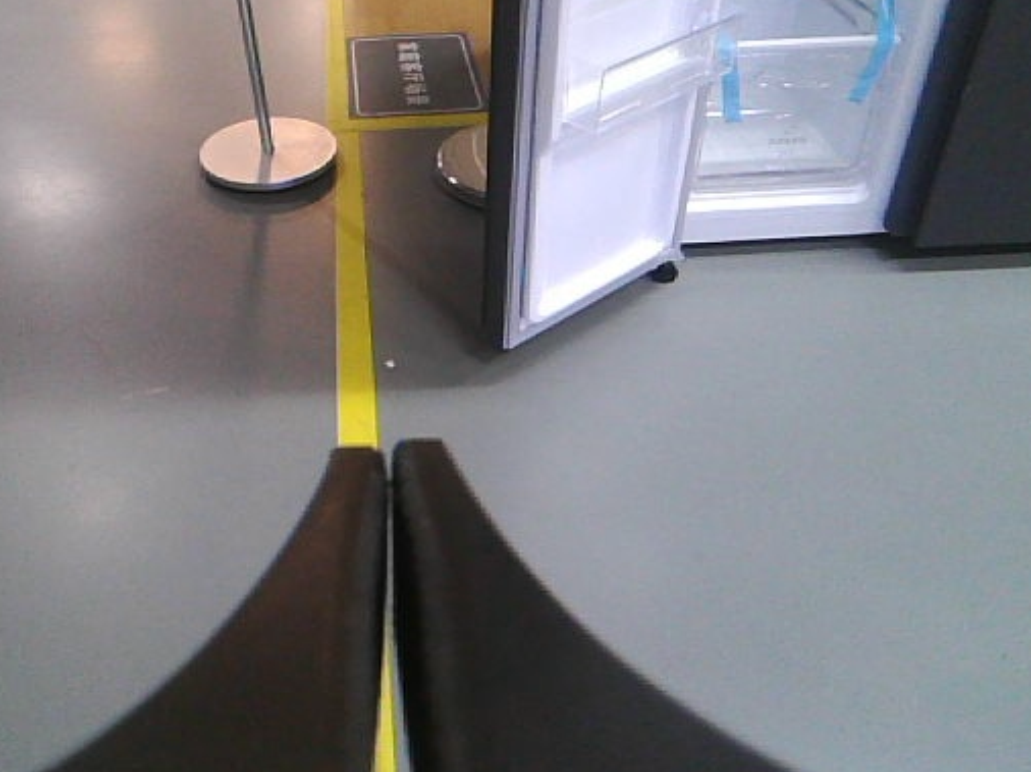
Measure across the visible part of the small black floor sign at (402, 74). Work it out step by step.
Real span ≈ 28.8 cm
Edges: (351, 77), (475, 71)
Span in pixels = sqrt((475 - 351)^2 + (77 - 71)^2) = 124 px
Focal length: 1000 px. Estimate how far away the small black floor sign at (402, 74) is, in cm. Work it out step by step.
Depth = focal length * real span / span in pixels = 1000 * 28.8 / 124 = 232.3 cm
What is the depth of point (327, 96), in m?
2.257
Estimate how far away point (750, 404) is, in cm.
138.8
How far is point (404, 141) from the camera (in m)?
2.062
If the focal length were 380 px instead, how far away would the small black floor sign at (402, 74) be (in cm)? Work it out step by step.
Depth = focal length * real span / span in pixels = 380 * 28.8 / 124 = 88.3 cm
